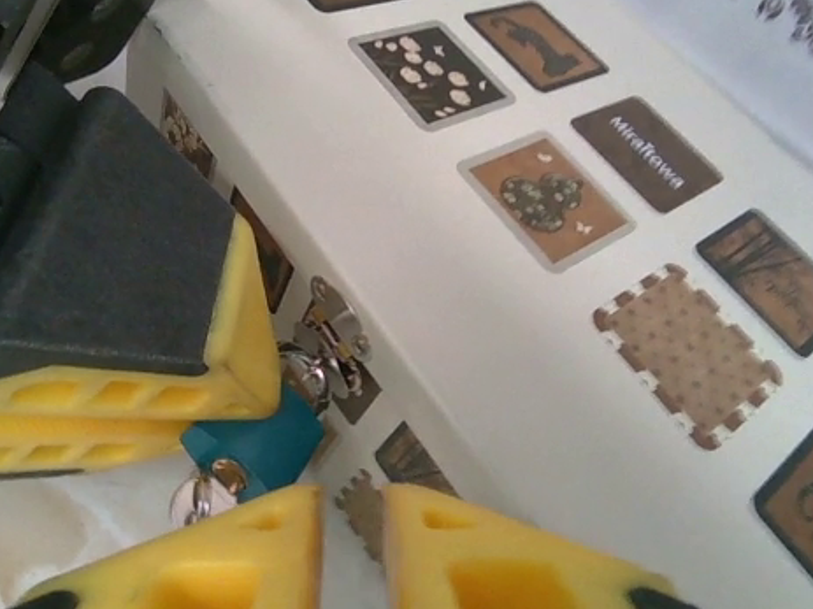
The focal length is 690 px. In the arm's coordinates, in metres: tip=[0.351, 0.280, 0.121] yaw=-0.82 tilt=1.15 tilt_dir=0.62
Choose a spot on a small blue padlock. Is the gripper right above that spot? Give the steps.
Small blue padlock: pixel (271, 448)
Going straight down, the gripper lands at: (313, 567)
Offset right in the image ≈ -0.005 m
Offset up in the image ≈ 0.028 m
Image right, in the arm's axes = (cos(yaw), sin(yaw)) = (cos(-0.82), sin(-0.82)) = (0.682, -0.731)
Image up, in the arm's axes = (-sin(yaw), cos(yaw)) = (0.731, 0.682)
Move = offset right × image right + offset up × image up = -0.005 × (0.682, -0.731) + 0.028 × (0.731, 0.682) = (0.017, 0.023) m
Goal = tip + move = (0.351, 0.280) + (0.017, 0.023) = (0.368, 0.303) m
Distance to move = √(0.017² + 0.023²) = 0.029 m
Lined up (within 0.02 m)? 0.029 ≥ 0.02, so no
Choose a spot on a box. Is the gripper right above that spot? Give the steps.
Box: pixel (618, 304)
Going straight down, the gripper lands at: (313, 567)
Offset right in the image ≈ 0.073 m
Offset up in the image ≈ 0.065 m
Image right, in the arm's axes = (cos(yaw), sin(yaw)) = (cos(-0.82), sin(-0.82)) = (0.682, -0.731)
Image up, in the arm's axes = (-sin(yaw), cos(yaw)) = (0.731, 0.682)
Move = offset right × image right + offset up × image up = 0.073 × (0.682, -0.731) + 0.065 × (0.731, 0.682) = (0.097, -0.009) m
Goal = tip + move = (0.351, 0.280) + (0.097, -0.009) = (0.448, 0.271) m
Distance to move = √(0.097² + (-0.009)²) = 0.097 m
Lined up (within 0.02 m)? 0.097 ≥ 0.02, so no
